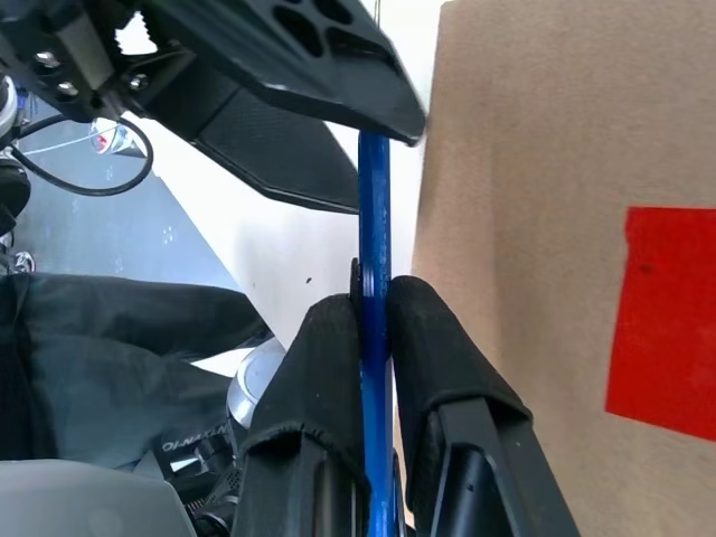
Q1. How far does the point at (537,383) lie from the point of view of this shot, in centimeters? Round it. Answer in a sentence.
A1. Seen from the camera, the point at (537,383) lies at a depth of 11 centimeters.

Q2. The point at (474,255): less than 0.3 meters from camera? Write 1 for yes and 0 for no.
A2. 1

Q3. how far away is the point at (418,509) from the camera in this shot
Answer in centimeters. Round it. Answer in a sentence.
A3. The z-distance from the camera to the point at (418,509) is 7 centimeters.

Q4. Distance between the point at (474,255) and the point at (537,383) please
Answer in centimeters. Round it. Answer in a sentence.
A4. The point at (474,255) and the point at (537,383) sit about 4 centimeters from each other.

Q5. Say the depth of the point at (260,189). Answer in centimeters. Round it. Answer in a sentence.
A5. The camera is separated from the point at (260,189) by 12 centimeters.

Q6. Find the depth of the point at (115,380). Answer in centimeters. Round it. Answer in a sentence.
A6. Along the camera's viewing axis, the point at (115,380) is 60 centimeters out.

